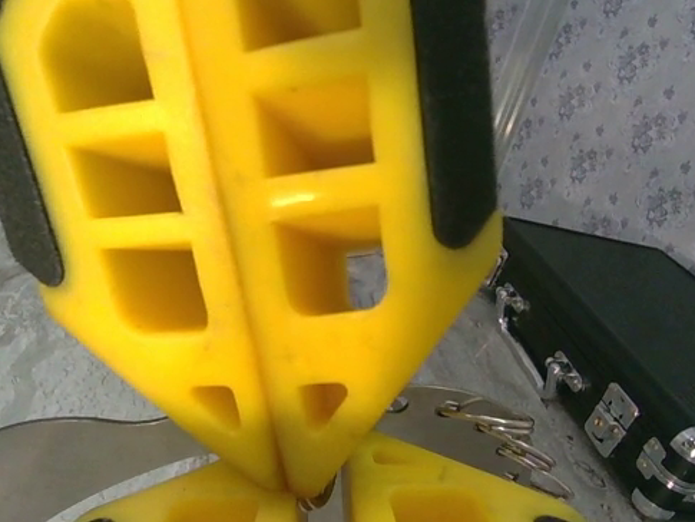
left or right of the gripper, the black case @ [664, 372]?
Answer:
Right.
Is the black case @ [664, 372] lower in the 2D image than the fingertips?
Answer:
No.
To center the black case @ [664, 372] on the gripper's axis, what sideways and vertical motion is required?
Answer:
Right: 21.5 centimetres and down: 14.7 centimetres.
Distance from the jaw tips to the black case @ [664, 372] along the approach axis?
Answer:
21.1 centimetres.
